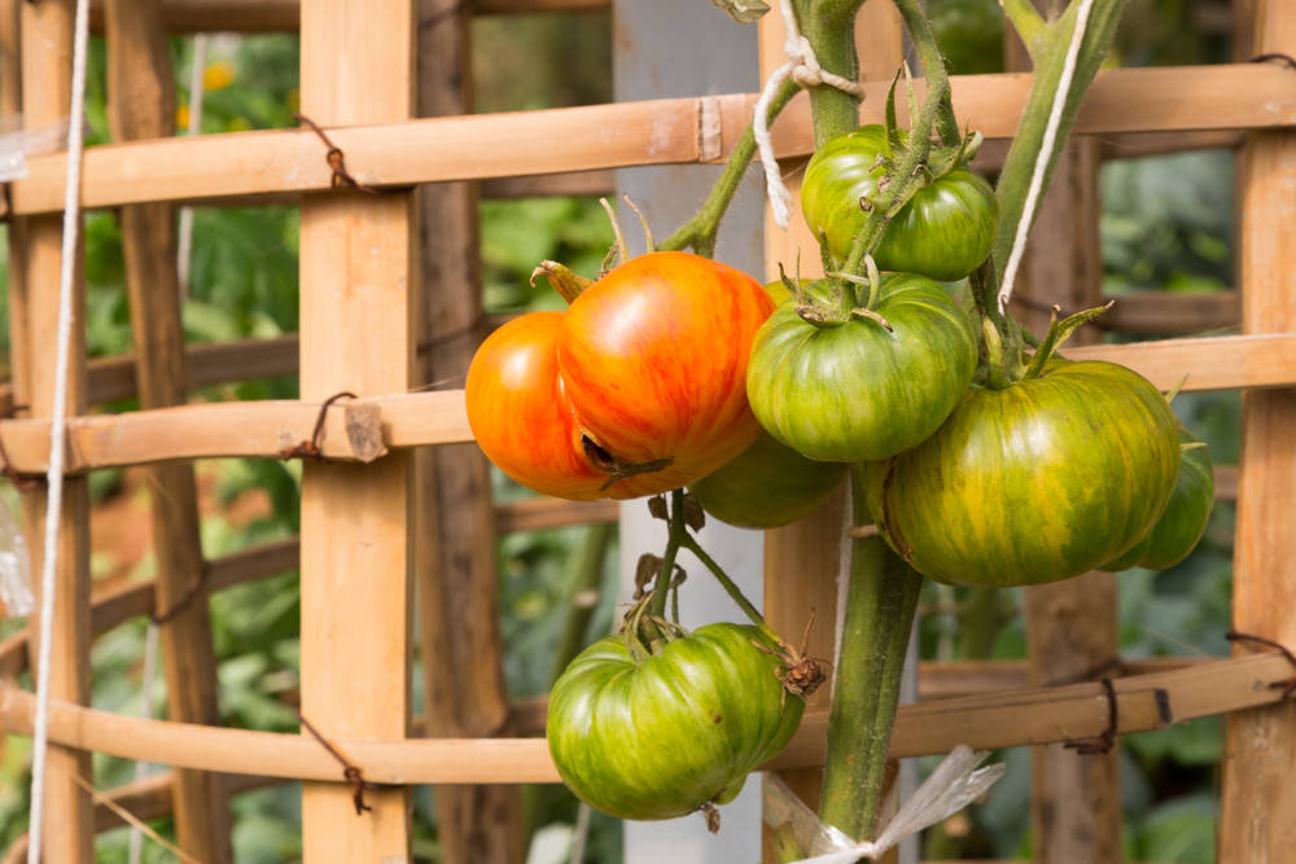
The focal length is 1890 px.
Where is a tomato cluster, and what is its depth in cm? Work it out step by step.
Location: (798, 438)
Edge pixels: (555, 687), (1120, 365)
Size in the image = √((1120 - 555)² + (687 - 365)²) = 650 px
True size ≈ 16.8 cm
Depth = focal length · true size / size in the image = 1890 · 16.8 / 650 = 48.8 cm
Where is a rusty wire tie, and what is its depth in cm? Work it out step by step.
Location: (347, 770)
Edge pixels: (297, 710), (372, 808)
Size in the image = √((372 - 297)² + (808 - 710)²) = 123 px
True size ≈ 4.2 cm
Depth = focal length · true size / size in the image = 1890 · 4.2 / 123 = 64.5 cm
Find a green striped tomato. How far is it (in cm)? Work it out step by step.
Location: (1032, 478)
Edge pixels: (884, 533), (1177, 424)
Size in the image = √((1177 - 884)² + (533 - 424)²) = 313 px
True size ≈ 7.9 cm
Depth = focal length · true size / size in the image = 1890 · 7.9 / 313 = 47.7 cm
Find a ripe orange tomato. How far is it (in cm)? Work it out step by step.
Location: (622, 381)
Edge pixels: (482, 448), (773, 308)
Size in the image = √((773 - 482)² + (448 - 308)²) = 323 px
True size ≈ 8.4 cm
Depth = focal length · true size / size in the image = 1890 · 8.4 / 323 = 49.2 cm
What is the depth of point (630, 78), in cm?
76.1
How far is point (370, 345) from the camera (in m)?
0.637
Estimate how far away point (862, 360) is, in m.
0.458
